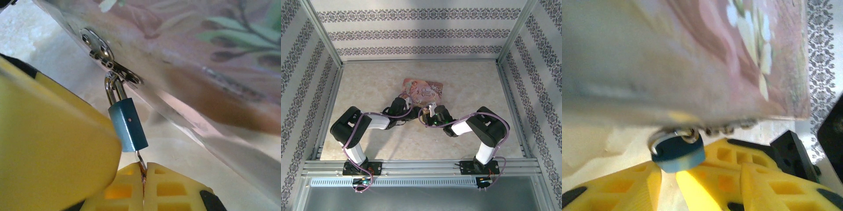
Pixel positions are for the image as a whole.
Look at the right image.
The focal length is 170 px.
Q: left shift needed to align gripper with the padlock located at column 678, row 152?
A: yes
